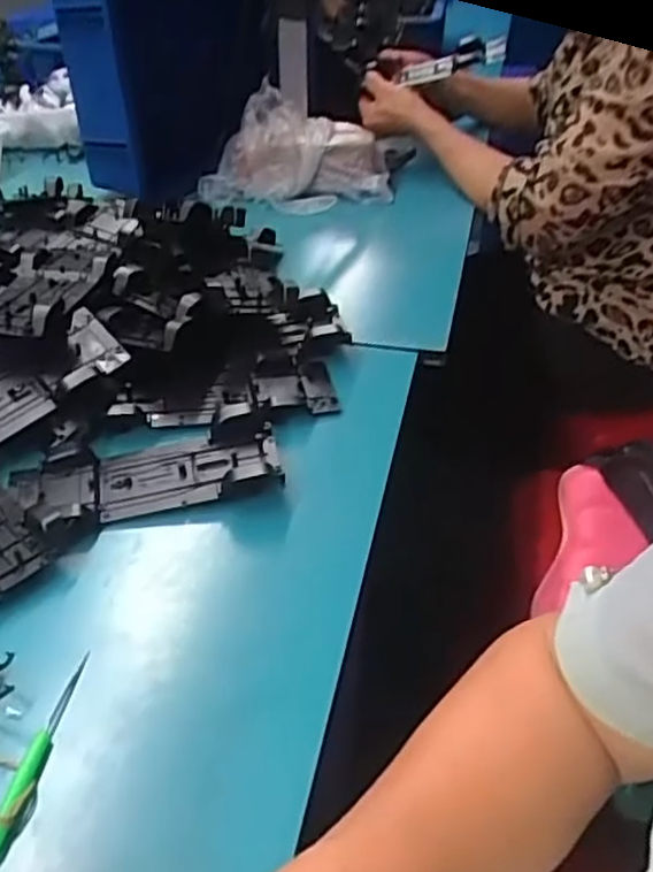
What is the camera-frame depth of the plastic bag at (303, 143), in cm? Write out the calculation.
Opposite edges: (198, 183), (389, 174)
Real size across the view: about 24.3 cm
Size in the image = sqrt((389 - 198)^2 + (183 - 174)^2) = 191 px
Focal length: about 770 px
Depth = focal length * real size / size in the image = 770 * 24.3 / 191 = 98.0 cm
